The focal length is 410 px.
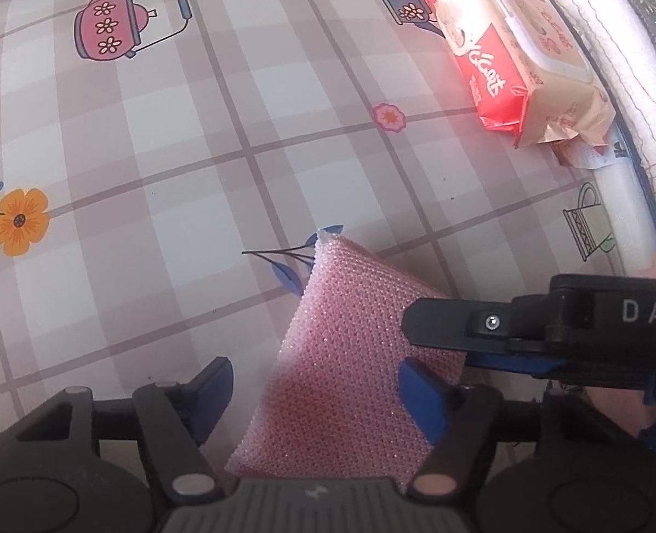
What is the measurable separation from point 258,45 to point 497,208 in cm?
17.6

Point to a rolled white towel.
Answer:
(651, 79)

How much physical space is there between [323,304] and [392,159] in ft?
0.354

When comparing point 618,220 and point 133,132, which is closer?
point 133,132

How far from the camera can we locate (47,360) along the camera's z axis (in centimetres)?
14.8

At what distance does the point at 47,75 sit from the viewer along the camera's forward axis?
0.574ft

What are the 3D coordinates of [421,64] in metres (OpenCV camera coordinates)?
(0.065, -0.137, 0.250)

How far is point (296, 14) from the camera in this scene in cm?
23.2

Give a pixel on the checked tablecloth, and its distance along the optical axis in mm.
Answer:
(136, 127), 185 mm

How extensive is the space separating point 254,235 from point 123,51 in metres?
0.139

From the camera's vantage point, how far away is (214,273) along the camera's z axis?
0.180 meters

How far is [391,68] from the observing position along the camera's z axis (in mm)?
241

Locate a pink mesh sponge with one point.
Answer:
(355, 362)

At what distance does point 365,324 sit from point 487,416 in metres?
0.074

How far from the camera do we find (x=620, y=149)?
10.35 inches

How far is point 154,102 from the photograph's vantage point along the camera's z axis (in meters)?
0.191

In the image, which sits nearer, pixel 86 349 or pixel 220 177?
pixel 86 349

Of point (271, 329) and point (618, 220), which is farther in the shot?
point (618, 220)

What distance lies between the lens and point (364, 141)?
220 mm

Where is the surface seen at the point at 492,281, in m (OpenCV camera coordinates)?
(0.095, 0.008, 0.223)
